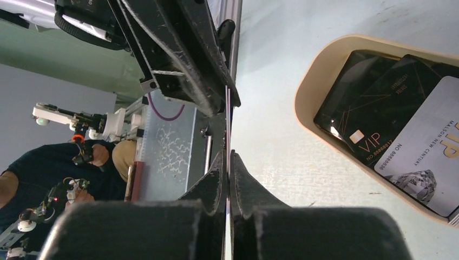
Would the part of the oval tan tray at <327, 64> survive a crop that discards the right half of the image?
no
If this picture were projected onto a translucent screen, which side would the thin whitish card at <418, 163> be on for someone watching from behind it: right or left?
left
